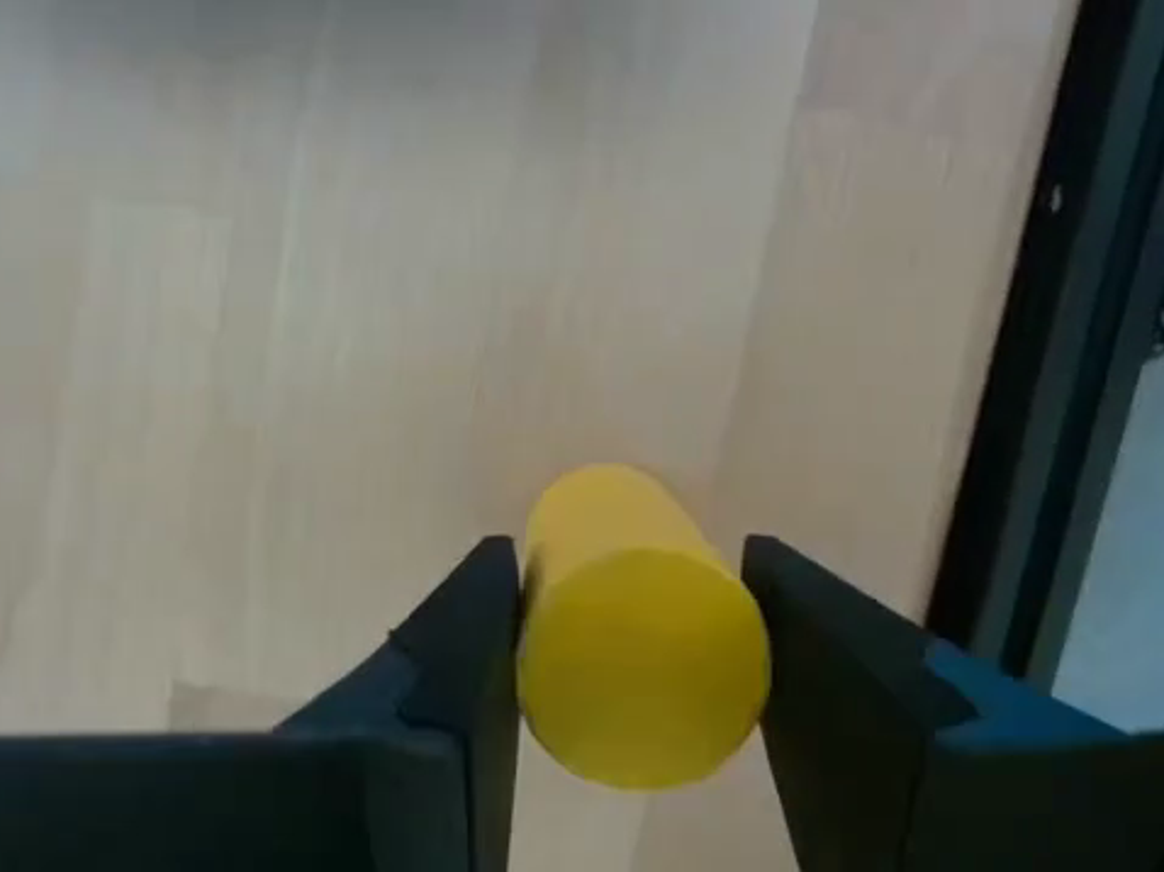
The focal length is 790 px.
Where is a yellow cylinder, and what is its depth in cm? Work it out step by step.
Location: (646, 632)
Endpoints: (524, 627), (763, 627)
Apparent size = 763 - 524 = 239 px
Actual size ≈ 2.6 cm
Distance from the camera = focal length * actual size / apparent size = 790 * 2.6 / 239 = 8.6 cm
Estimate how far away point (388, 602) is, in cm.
16.7
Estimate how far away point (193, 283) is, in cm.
15.8
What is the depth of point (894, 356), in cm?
17.6
